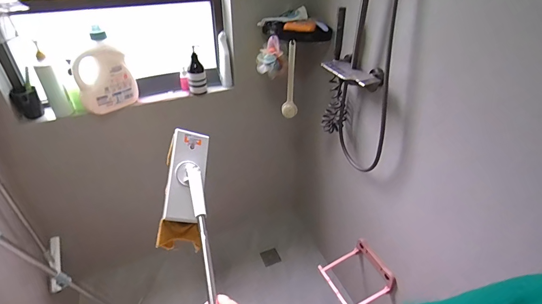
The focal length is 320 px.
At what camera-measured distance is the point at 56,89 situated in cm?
118.6

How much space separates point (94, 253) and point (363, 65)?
1497mm

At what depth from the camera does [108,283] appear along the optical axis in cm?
157.3

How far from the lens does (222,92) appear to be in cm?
146.0

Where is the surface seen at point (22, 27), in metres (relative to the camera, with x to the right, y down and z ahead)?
(-0.821, -0.413, 1.054)

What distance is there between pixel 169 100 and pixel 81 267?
3.001 ft

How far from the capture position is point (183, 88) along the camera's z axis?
1.393m

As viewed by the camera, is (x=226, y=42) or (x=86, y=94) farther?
(x=226, y=42)

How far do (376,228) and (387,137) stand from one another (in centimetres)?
51.4

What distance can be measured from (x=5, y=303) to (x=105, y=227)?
606mm

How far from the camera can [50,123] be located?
1.290m

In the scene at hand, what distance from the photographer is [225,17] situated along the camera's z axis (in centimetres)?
135.0

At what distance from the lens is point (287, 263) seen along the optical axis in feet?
5.863

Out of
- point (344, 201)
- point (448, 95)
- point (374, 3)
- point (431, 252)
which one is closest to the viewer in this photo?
point (448, 95)

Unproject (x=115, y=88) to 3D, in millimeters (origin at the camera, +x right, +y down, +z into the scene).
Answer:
(-591, -241, 1214)

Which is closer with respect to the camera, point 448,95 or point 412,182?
point 448,95

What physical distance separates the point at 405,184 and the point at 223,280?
113.7 centimetres

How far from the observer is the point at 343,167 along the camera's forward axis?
1396 mm

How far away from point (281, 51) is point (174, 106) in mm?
556

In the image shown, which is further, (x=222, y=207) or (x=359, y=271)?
(x=222, y=207)

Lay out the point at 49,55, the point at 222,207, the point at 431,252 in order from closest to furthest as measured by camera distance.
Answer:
the point at 49,55 < the point at 431,252 < the point at 222,207

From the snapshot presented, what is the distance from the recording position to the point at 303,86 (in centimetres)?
155.3

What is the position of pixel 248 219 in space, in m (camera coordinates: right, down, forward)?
(-0.125, 0.377, 1.774)
